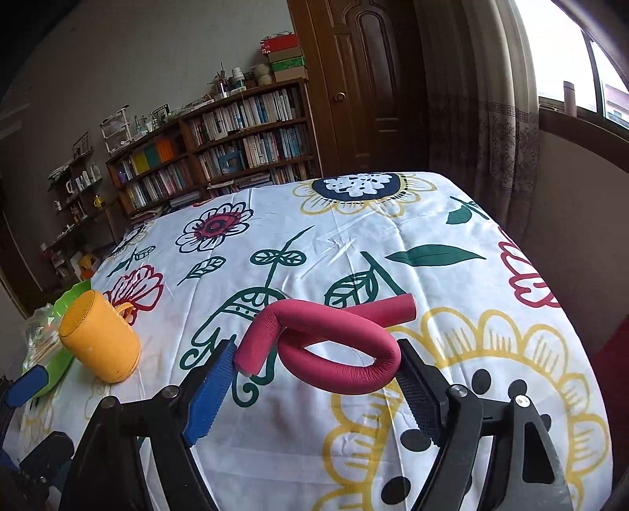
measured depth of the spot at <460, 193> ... 337 millimetres
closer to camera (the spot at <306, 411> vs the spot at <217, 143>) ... The spot at <306, 411>
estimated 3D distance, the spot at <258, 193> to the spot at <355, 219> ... 220 millimetres
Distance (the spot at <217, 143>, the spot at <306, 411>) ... 1600 millimetres
